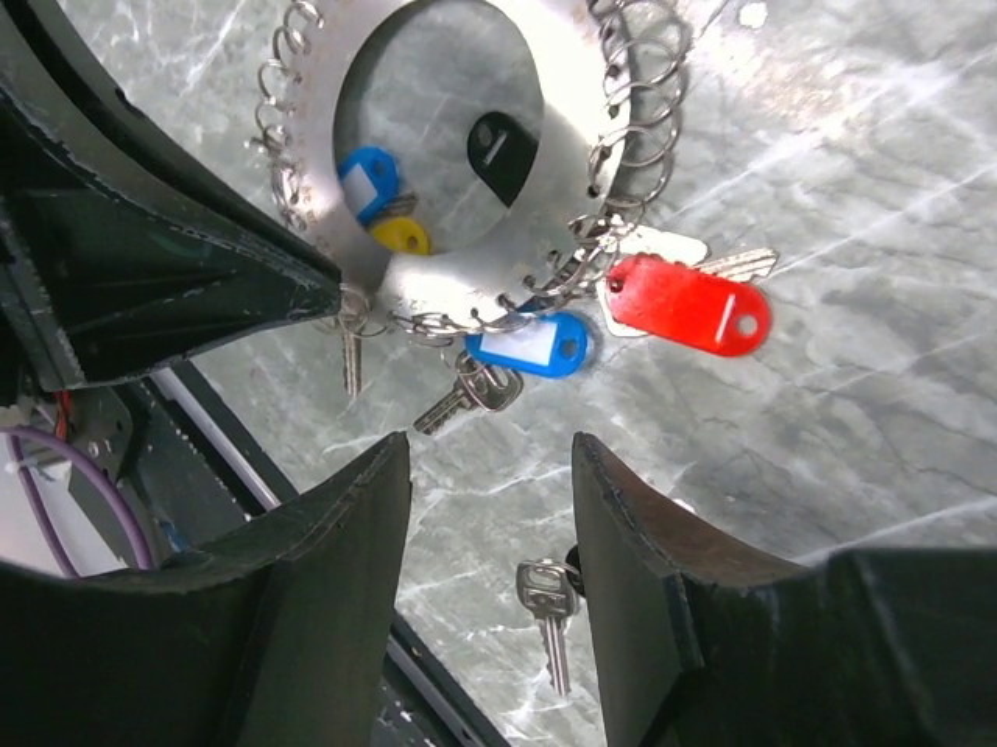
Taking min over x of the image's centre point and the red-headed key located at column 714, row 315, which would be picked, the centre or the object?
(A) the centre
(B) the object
(A) the centre

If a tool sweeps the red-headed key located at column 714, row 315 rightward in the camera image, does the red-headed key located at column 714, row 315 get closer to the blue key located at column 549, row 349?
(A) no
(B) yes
(A) no

